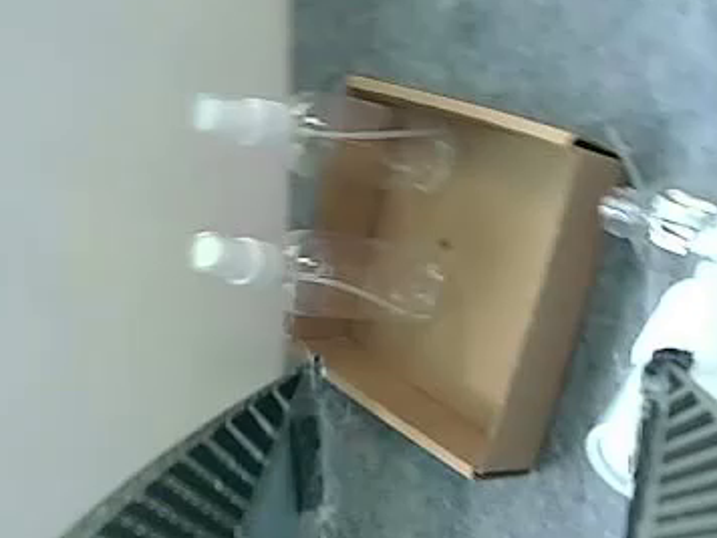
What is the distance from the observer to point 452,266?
0.468 meters

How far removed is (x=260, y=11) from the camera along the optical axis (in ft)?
1.859

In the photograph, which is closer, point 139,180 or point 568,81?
point 568,81

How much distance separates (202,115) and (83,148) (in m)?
0.127

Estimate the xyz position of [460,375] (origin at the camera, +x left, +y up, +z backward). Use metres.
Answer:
(-0.051, -0.054, -0.458)

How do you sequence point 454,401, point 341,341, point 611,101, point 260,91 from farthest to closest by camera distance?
point 260,91
point 341,341
point 454,401
point 611,101

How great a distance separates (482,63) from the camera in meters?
0.457

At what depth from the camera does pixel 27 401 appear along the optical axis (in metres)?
0.473

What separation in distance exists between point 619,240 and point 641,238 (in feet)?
0.036

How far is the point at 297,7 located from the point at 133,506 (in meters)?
0.512

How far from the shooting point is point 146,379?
0.516 m

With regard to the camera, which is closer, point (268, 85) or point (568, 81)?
point (568, 81)

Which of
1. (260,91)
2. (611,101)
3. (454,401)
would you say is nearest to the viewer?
(611,101)

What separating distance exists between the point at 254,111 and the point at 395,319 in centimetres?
15.3

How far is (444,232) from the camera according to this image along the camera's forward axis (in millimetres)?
472

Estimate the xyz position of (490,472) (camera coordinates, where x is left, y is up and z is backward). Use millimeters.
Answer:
(-59, -91, -409)

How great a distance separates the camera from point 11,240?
0.466 m

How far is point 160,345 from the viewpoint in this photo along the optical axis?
1.711 ft

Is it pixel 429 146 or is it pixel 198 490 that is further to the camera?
pixel 429 146

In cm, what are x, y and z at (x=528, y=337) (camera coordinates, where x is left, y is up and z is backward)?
(-7.3, -2.9, -39.0)

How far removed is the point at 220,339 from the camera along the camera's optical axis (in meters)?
0.547

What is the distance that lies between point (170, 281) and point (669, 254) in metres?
0.280

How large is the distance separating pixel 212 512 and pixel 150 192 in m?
0.432
